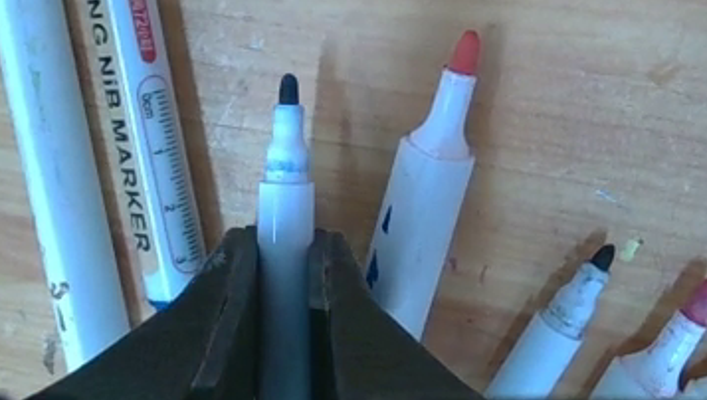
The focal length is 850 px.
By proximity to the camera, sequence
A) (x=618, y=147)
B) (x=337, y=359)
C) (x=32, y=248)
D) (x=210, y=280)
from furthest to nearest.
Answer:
1. (x=32, y=248)
2. (x=618, y=147)
3. (x=210, y=280)
4. (x=337, y=359)

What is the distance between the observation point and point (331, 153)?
149mm

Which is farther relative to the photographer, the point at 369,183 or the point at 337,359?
the point at 369,183

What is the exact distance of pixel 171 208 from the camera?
0.147 m

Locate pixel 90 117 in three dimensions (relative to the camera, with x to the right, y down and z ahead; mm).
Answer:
(-48, -15, 154)

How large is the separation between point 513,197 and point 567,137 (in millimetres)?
13

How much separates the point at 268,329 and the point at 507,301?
45mm

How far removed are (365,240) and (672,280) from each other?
53mm

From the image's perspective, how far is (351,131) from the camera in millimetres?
148

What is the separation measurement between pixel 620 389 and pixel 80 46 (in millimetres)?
112

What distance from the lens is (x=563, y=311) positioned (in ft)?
0.478

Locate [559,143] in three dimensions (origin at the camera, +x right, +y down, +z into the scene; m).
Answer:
(0.034, -0.010, 0.143)

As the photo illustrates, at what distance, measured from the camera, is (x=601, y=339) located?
152mm

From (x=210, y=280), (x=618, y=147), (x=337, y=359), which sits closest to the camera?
(x=337, y=359)

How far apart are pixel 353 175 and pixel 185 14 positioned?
0.041m

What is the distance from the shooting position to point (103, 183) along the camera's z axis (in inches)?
6.18

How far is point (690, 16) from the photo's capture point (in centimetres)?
13.5

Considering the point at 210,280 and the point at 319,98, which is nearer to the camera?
the point at 210,280

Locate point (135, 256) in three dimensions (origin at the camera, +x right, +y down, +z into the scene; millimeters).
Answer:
(-41, 10, 160)

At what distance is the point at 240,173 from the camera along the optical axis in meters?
0.153

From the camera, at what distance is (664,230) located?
0.476 feet

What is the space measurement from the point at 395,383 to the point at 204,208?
79 mm
